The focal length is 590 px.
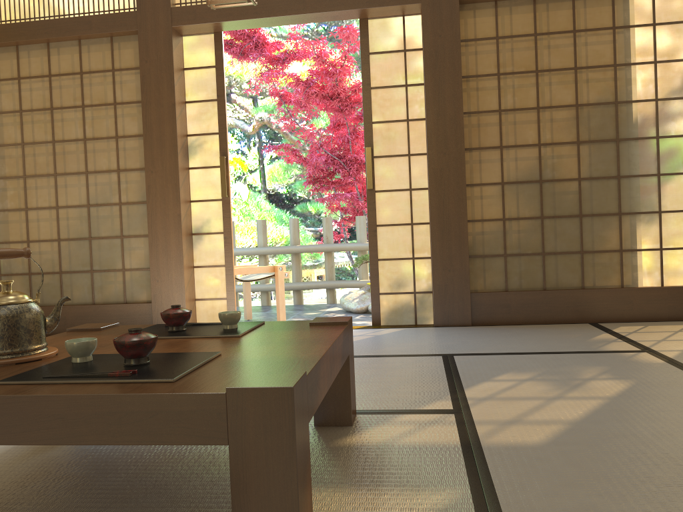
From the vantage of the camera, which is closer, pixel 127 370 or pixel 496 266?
pixel 127 370

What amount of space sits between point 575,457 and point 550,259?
264cm

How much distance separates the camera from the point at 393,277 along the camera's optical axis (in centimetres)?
432

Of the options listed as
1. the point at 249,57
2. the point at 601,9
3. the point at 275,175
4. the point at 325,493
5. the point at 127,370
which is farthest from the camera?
the point at 275,175

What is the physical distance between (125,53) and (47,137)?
0.88 meters

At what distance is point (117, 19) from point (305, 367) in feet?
12.9

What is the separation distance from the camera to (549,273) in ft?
13.4

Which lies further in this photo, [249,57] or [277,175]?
[277,175]

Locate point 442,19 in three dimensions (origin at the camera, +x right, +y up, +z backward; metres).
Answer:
(0.69, 1.61, -4.03)

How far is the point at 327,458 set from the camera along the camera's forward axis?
1682 mm

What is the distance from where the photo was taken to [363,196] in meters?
8.20

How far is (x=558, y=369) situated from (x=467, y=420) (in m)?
0.88

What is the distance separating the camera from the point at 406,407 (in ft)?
7.06

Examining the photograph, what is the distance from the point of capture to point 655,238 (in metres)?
3.98

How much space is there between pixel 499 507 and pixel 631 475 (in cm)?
40

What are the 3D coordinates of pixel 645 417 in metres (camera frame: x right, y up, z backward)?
(0.99, -0.53, -1.92)

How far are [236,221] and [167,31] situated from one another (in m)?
6.20

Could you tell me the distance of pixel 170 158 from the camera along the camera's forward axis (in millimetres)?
4299

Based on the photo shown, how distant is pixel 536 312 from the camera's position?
405 centimetres

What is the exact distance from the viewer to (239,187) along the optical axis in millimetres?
10355

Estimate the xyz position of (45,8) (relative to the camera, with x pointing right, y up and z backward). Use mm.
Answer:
(-2243, 1879, -4485)

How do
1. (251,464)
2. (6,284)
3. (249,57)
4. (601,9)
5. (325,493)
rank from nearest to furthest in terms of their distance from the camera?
(251,464), (325,493), (6,284), (601,9), (249,57)

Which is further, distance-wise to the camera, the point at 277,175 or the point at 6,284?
the point at 277,175
